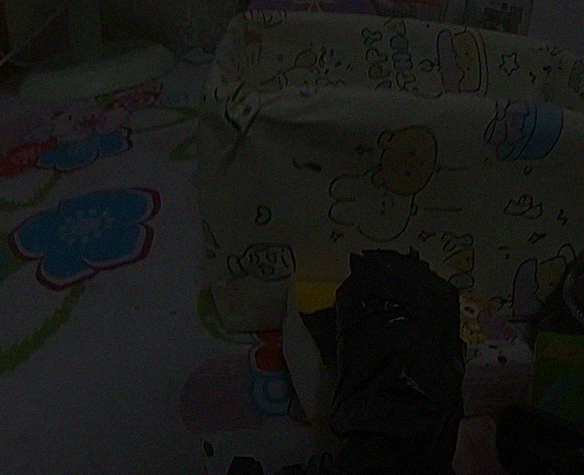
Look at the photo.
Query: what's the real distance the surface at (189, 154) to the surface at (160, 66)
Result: 22.3 centimetres
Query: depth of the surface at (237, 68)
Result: 20.2 centimetres
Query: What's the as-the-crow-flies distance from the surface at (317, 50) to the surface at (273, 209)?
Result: 15.2 centimetres
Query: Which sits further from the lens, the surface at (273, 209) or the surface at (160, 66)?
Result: The surface at (160, 66)
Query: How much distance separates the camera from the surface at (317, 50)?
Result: 28.1 centimetres
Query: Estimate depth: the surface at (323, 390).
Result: 15.1 centimetres
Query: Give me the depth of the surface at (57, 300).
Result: 22.3 centimetres
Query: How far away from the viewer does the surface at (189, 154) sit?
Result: 34.7 centimetres
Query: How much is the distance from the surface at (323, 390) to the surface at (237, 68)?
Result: 12.9 centimetres
